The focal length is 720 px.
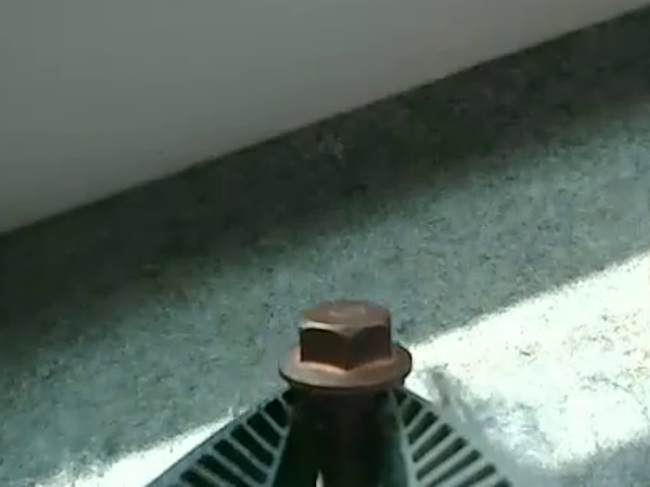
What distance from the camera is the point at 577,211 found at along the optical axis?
0.404m

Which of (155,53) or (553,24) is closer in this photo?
(155,53)

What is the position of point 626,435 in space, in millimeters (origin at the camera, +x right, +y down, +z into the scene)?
(137, 87, 316)

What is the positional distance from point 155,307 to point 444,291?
16.5 cm

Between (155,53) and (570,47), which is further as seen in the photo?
(570,47)

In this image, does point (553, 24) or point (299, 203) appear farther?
point (553, 24)

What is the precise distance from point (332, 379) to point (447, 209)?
0.319m

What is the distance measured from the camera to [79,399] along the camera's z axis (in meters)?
0.385

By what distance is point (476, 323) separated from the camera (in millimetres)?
369

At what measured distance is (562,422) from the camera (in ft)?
1.066

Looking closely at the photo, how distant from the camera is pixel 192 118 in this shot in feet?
1.524

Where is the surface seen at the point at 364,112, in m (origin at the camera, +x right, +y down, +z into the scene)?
(0.027, -0.088, 0.492)

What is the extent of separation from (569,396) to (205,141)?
0.916 feet

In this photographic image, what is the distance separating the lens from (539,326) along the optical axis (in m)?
0.361

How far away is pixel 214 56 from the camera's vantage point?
1.442 feet

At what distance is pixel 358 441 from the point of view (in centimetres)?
11.7

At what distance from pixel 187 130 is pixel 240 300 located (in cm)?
12.7
